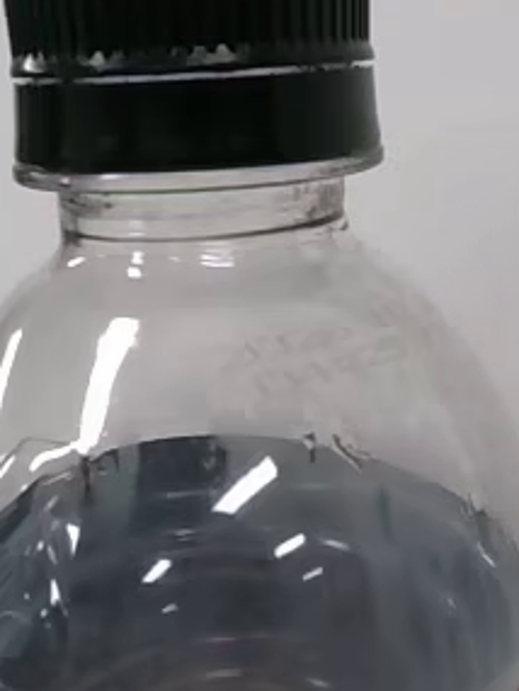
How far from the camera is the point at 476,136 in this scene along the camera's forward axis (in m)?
0.42

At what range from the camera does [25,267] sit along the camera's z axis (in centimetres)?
68.3

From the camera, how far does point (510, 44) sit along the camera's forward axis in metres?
0.41

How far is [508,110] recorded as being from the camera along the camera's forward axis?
410mm
